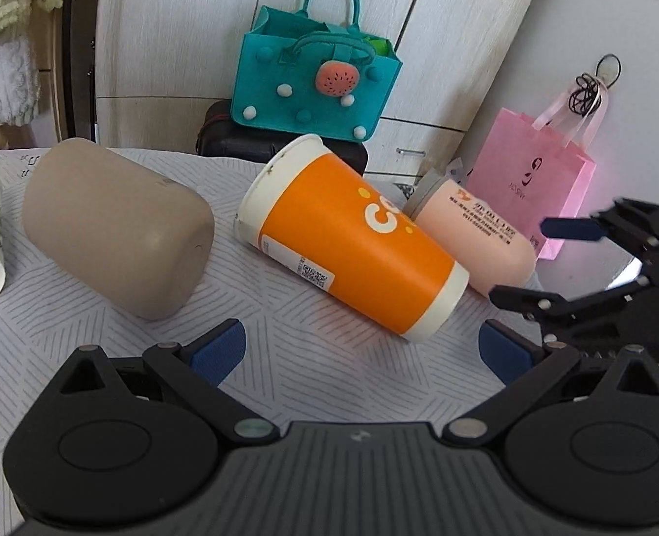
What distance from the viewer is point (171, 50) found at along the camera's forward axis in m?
0.630

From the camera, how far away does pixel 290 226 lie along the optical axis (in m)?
0.206

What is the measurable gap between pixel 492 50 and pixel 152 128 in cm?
92.6

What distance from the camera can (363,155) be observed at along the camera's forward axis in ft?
2.451

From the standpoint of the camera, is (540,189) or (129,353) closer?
(129,353)

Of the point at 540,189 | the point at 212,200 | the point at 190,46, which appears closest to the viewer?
the point at 212,200

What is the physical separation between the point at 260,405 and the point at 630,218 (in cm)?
27.3

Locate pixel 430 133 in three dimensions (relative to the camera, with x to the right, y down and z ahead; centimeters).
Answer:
(29.8, -39.7, 100.6)

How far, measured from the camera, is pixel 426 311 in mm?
204

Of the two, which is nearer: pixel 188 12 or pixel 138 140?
pixel 188 12

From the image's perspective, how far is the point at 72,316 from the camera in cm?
17.8

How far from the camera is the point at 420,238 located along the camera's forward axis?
214mm

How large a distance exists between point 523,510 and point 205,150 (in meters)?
0.728

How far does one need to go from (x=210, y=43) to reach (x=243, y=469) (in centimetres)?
81.8

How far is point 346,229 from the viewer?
0.204 metres

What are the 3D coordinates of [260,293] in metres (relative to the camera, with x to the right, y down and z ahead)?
(-0.045, 0.017, 0.232)

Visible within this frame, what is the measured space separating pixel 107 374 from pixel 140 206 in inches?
4.25

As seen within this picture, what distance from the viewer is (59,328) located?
170 millimetres

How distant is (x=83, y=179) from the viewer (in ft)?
0.509

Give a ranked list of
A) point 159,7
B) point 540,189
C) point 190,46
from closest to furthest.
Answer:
1. point 159,7
2. point 190,46
3. point 540,189

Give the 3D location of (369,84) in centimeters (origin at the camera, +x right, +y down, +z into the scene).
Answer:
(7.1, -33.8, 61.5)

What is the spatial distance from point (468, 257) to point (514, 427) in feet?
0.726

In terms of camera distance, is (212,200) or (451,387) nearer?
(451,387)
